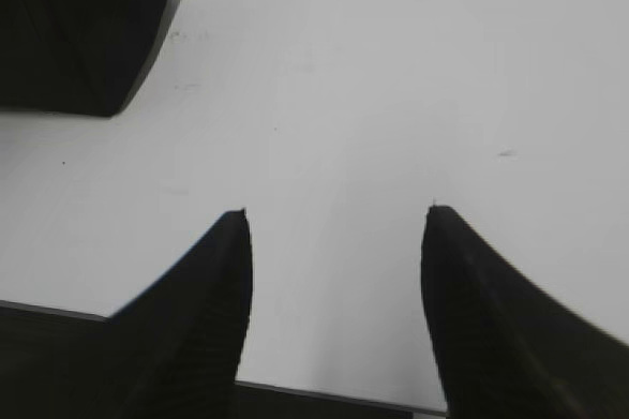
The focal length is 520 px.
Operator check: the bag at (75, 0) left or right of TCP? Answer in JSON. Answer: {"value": "left"}
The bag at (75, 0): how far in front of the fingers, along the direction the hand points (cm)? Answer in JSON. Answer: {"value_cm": 24.8}
